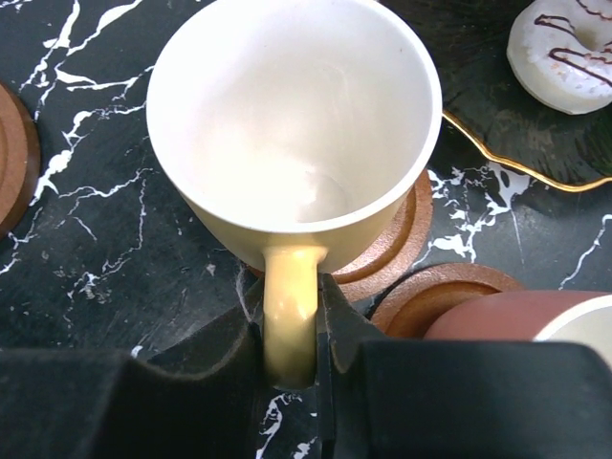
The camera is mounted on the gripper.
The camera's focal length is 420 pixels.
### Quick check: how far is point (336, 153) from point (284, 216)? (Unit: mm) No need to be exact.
approximately 31 millimetres

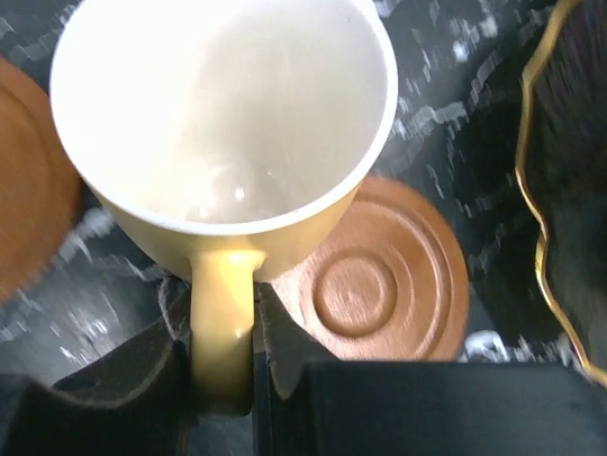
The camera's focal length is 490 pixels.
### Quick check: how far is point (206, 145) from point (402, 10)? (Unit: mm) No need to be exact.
approximately 146 millimetres

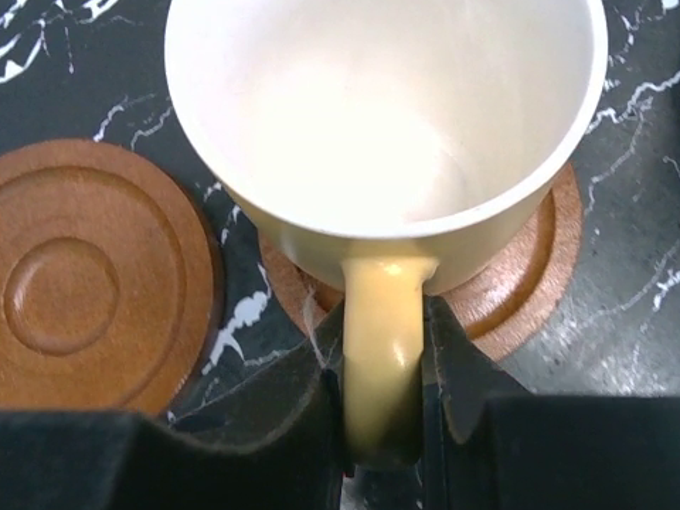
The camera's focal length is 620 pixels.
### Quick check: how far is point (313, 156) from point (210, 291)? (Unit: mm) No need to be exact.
approximately 79 millimetres

